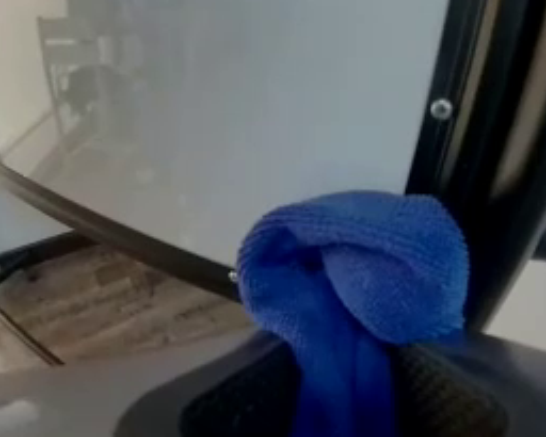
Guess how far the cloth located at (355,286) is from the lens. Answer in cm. 8.7 cm
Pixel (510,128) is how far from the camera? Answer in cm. 6.2 cm
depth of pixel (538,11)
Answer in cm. 4.6 cm
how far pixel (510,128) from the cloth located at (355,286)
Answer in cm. 5.9 cm
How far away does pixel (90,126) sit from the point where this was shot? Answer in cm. 16.2 cm
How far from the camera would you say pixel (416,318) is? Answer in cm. 8.3 cm
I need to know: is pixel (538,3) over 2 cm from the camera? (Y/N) Y
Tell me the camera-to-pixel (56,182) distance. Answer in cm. 20.5 cm
